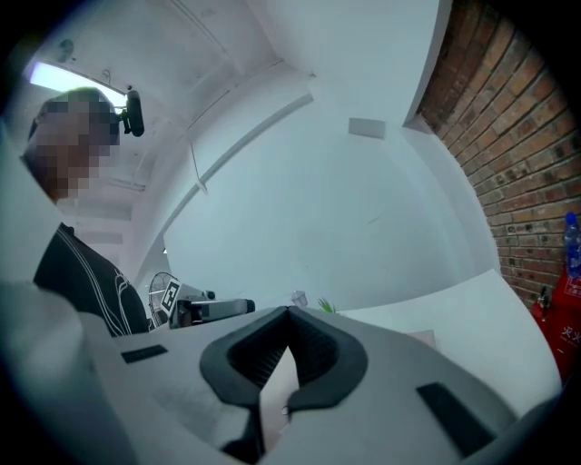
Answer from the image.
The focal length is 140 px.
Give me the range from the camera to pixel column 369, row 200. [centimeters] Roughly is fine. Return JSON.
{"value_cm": 70}

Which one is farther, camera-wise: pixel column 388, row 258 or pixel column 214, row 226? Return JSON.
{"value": "pixel column 214, row 226"}

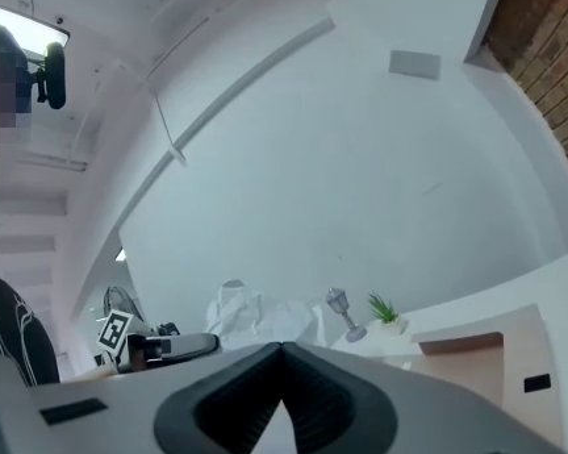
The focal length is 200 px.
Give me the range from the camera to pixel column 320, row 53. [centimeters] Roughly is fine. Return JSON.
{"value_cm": 87}

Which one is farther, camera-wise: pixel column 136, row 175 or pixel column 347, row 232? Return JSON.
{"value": "pixel column 136, row 175"}

